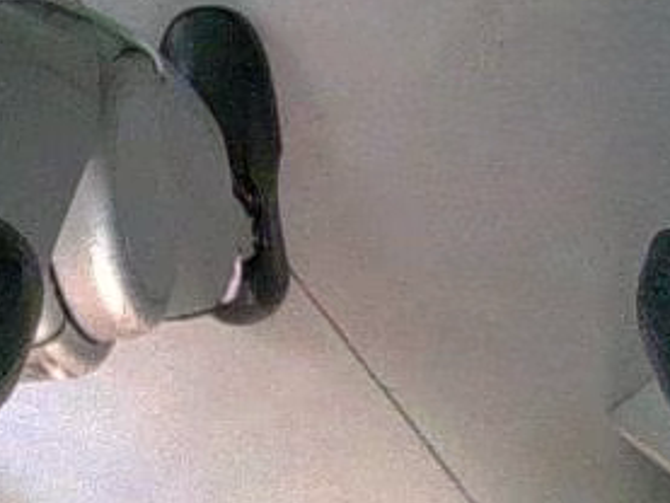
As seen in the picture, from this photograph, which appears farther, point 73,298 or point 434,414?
point 434,414

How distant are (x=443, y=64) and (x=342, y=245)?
0.128 metres

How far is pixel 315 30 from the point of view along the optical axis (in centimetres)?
58.7

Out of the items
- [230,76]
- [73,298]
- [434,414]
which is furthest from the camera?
[434,414]

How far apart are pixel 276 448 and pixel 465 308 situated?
0.149 m

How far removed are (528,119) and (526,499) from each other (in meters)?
0.246

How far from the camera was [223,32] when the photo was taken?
1.853 ft

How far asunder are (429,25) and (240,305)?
206mm

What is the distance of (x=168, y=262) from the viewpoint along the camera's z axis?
0.946 ft

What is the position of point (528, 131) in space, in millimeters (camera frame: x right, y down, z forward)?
(119, -75, 613)

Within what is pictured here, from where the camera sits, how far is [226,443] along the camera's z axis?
24.62 inches

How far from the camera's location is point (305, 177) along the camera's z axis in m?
0.604

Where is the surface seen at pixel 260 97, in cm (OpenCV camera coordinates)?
(-4.5, -9.1, 57.5)

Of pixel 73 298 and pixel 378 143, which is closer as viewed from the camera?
pixel 73 298

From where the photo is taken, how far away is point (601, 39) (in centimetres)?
60.7

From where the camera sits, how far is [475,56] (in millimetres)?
600

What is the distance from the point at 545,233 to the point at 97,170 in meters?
0.435

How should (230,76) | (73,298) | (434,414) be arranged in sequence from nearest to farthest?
1. (73,298)
2. (230,76)
3. (434,414)

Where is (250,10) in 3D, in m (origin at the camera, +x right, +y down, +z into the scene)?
(-0.051, -0.145, 0.580)

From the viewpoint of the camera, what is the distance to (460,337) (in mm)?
633

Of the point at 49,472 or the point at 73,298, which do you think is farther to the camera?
the point at 49,472

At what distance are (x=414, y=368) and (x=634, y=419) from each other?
0.473ft

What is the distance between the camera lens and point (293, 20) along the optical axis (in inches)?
22.99
